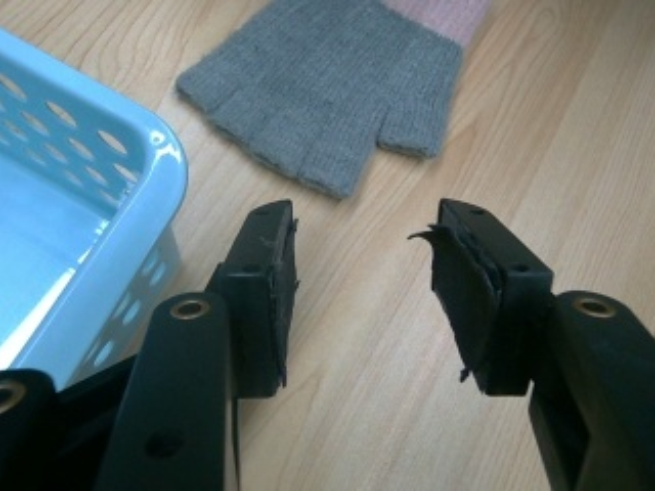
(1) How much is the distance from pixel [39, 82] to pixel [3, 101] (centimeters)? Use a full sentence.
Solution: The Euclidean distance from pixel [39, 82] to pixel [3, 101] measures 3.3 centimeters.
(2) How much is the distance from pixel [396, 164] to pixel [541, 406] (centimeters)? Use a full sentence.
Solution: The Euclidean distance from pixel [396, 164] to pixel [541, 406] measures 14.7 centimeters.
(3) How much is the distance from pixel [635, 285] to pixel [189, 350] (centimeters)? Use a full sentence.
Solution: The Euclidean distance from pixel [635, 285] to pixel [189, 350] measures 21.8 centimeters.
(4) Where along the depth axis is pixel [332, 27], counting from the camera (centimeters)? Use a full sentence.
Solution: Pixel [332, 27] is at a depth of 22.0 centimeters.
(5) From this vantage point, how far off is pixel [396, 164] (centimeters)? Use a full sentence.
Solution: The distance from the camera to pixel [396, 164] is 20.6 centimeters.
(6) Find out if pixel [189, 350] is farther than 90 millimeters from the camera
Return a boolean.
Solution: False
